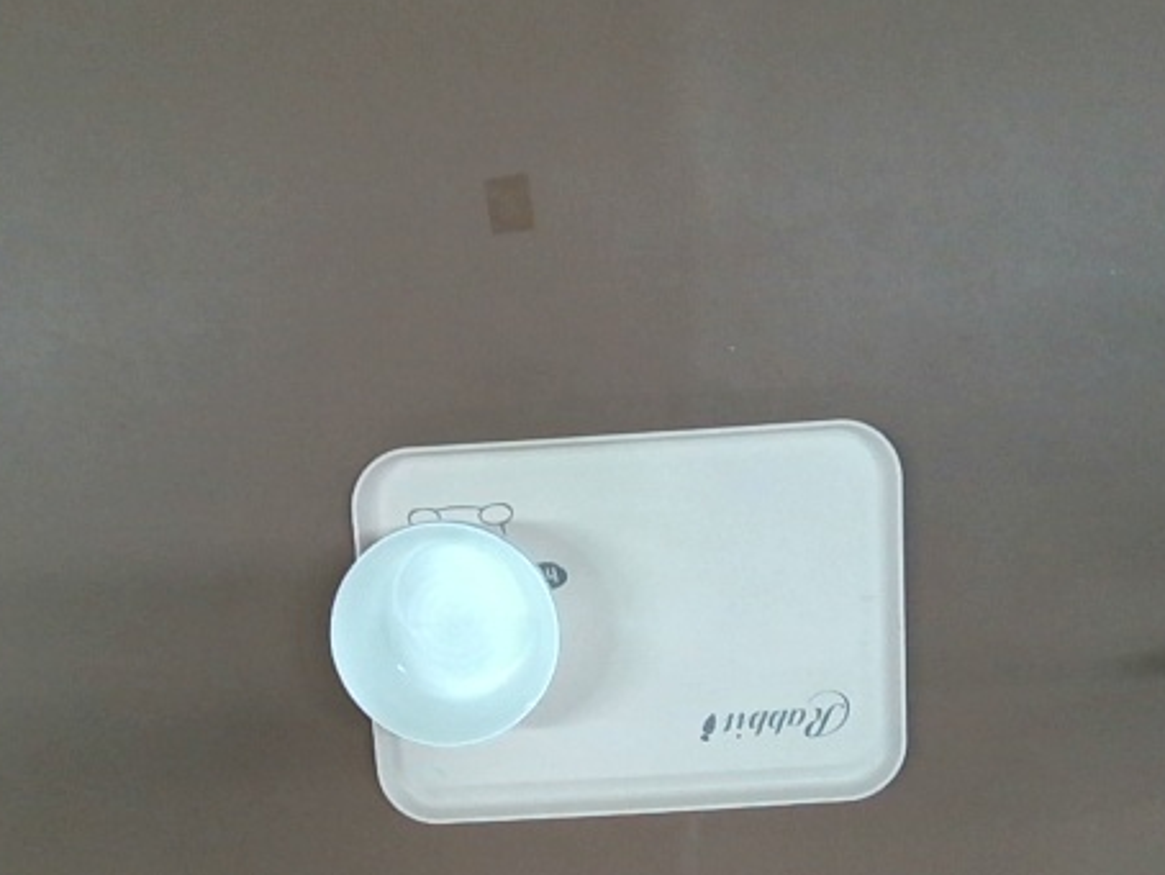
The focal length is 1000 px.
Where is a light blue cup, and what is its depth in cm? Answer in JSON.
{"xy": [442, 614], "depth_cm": 55.6}
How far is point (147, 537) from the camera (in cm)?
57.1
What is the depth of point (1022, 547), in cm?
56.0
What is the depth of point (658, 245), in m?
0.54
